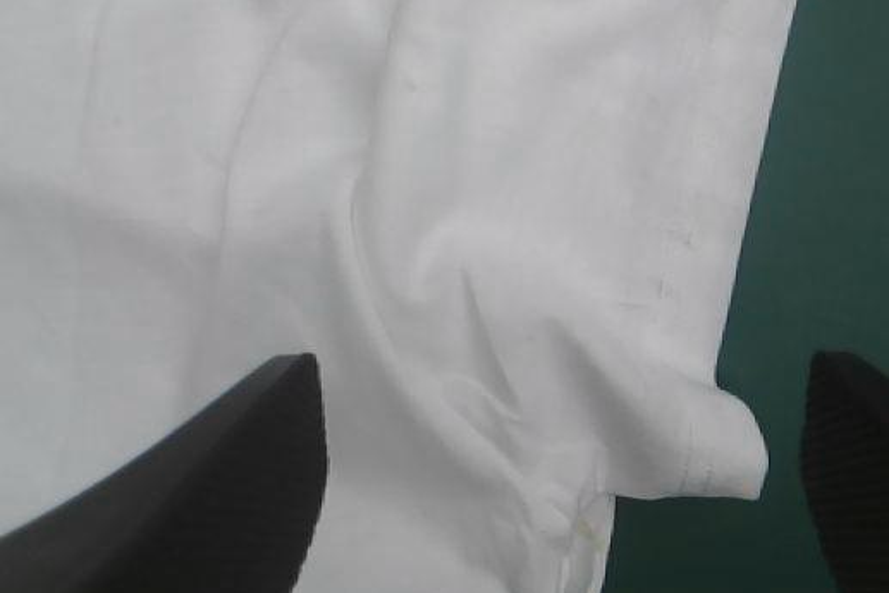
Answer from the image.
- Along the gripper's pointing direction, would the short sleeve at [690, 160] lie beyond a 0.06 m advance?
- yes
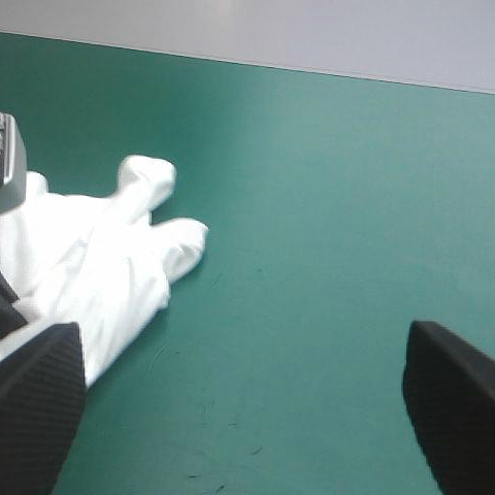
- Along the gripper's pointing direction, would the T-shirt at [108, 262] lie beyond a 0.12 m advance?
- yes
